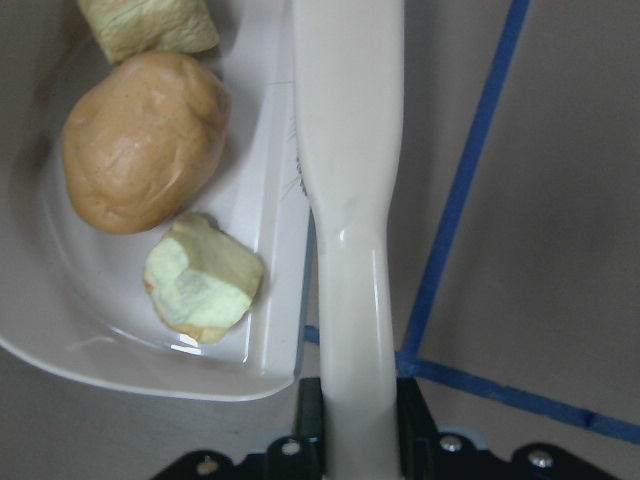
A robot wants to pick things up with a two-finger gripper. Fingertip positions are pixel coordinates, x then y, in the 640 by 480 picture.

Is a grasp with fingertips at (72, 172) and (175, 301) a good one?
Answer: No

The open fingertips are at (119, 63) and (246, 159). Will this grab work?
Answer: Yes

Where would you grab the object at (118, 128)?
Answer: [[89, 86], [209, 205]]

